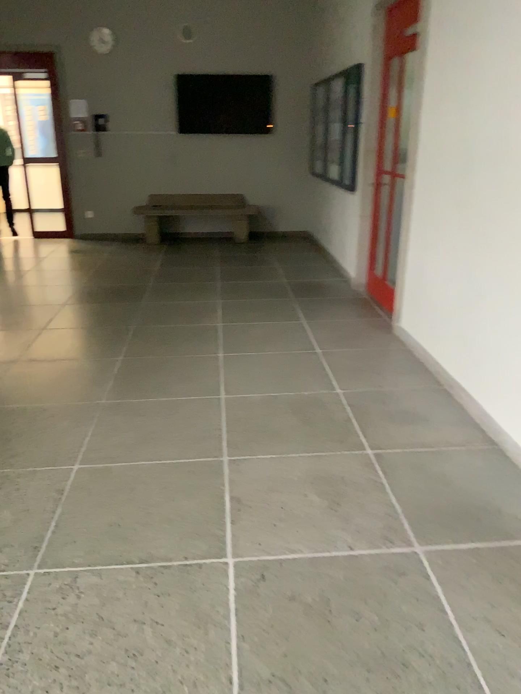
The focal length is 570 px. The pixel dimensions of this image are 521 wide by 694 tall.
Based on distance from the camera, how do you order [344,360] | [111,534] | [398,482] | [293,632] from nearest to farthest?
[293,632] → [111,534] → [398,482] → [344,360]

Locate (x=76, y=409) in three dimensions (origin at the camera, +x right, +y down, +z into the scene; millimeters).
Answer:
(-1009, 385, 3160)

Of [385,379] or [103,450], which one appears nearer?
[103,450]

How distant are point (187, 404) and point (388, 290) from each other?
2039 mm

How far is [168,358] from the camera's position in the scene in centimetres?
386

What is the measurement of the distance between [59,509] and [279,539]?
0.90 metres

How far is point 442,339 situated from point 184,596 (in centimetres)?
231

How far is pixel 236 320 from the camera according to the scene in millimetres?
4641

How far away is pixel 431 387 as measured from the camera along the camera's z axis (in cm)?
343

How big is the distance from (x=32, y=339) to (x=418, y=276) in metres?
2.79

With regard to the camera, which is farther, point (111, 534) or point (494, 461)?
point (494, 461)

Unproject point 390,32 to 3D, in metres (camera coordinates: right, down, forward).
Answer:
(0.93, -2.18, 4.07)

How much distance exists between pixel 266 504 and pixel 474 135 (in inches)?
85.9

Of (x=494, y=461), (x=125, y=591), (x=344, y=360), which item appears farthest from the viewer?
(x=344, y=360)

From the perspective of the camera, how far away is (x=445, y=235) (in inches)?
136

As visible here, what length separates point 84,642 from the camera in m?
1.71

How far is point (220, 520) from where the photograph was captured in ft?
7.41

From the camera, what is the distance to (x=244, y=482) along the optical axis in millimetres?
2504

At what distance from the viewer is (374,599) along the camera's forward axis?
6.15 ft

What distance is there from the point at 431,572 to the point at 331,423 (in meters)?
1.10

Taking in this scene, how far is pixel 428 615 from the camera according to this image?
5.94 ft

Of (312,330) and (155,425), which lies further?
(312,330)

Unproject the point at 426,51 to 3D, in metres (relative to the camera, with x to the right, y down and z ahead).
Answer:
(1.02, -1.77, 3.52)
